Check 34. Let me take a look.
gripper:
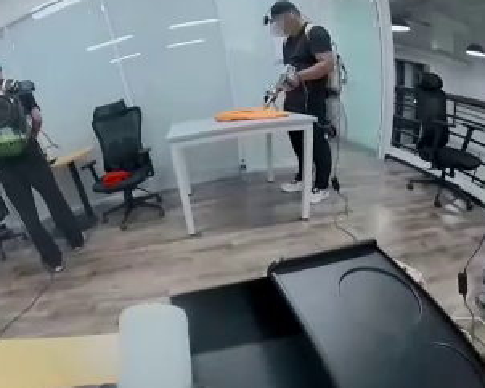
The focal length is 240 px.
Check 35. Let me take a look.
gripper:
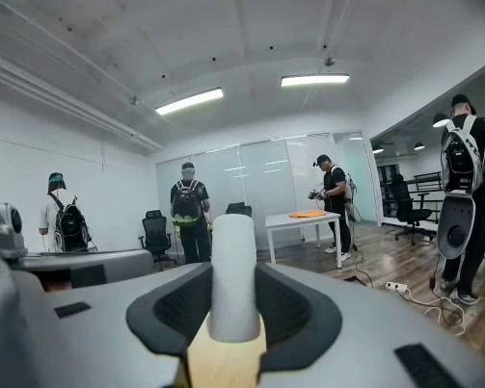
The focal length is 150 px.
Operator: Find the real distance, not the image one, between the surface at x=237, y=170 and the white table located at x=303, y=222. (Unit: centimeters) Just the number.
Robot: 183
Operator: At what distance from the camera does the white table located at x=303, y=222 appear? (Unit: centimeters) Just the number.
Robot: 178
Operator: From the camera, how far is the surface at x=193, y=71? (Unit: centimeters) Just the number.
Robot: 224
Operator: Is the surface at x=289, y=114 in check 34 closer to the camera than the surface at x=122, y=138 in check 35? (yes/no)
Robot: Yes
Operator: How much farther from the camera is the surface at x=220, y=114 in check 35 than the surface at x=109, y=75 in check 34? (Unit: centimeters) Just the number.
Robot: 97
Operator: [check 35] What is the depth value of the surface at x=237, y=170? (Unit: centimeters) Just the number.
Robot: 313
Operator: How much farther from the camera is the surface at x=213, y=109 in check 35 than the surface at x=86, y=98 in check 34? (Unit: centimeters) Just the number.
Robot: 101
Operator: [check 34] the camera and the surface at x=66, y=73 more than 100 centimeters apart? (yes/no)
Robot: Yes
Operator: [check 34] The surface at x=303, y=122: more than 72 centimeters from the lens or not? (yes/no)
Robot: Yes
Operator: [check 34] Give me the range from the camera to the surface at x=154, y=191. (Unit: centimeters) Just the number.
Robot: 281
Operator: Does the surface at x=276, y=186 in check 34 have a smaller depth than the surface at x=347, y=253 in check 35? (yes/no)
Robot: No
